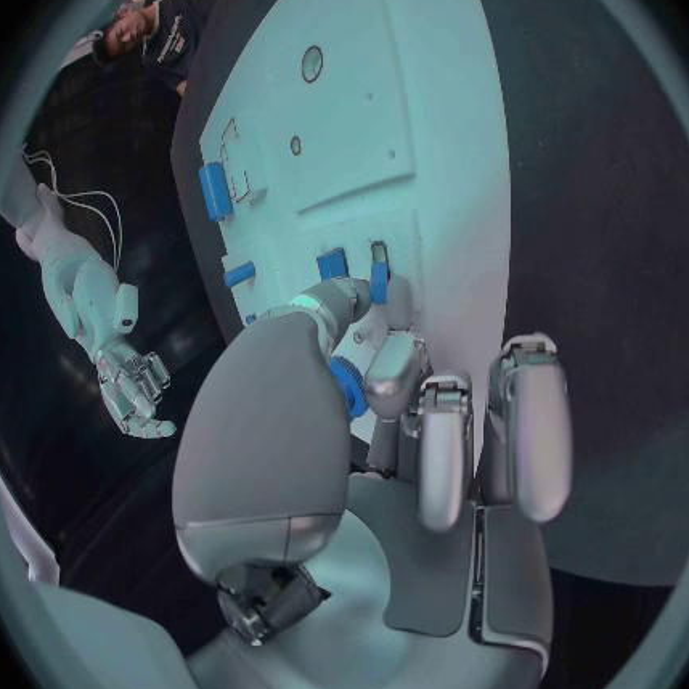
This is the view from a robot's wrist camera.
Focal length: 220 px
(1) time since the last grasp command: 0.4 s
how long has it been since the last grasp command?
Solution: it's been 0.4 s since the last grasp command.
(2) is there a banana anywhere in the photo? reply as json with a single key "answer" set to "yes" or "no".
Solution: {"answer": "no"}
(3) In this image, which is closer: the surface at (x=415, y=305) or the surface at (x=497, y=302)? Answer in JSON.
Solution: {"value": "surface at (x=497, y=302)"}
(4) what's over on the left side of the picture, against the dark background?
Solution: a white robot arm and hand
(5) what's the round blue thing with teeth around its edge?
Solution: a blue gear
